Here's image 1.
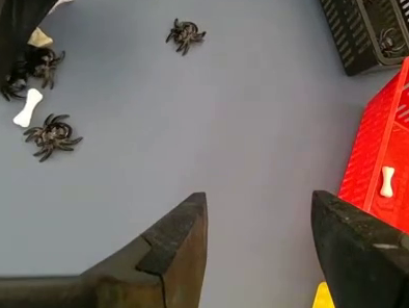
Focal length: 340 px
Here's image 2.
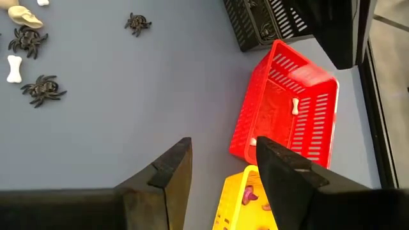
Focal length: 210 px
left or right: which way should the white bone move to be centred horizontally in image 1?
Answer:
right
